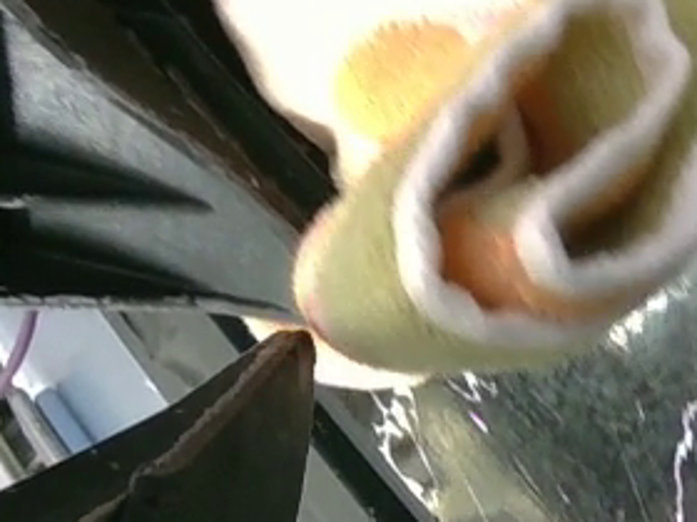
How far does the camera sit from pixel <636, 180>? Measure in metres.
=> 0.096
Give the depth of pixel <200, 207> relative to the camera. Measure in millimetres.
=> 187
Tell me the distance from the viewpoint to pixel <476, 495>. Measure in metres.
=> 0.248
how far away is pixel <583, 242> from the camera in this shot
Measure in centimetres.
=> 9.5
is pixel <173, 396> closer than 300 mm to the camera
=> No.
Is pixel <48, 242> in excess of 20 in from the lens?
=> No.
